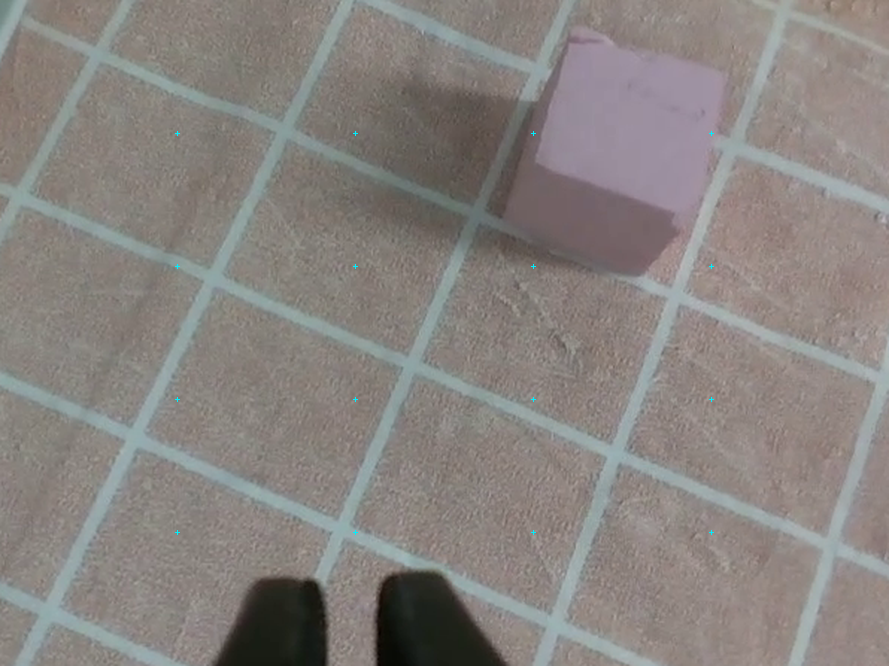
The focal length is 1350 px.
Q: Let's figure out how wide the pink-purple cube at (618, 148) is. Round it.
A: 4 cm.
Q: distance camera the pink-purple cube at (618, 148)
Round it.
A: 28 cm.
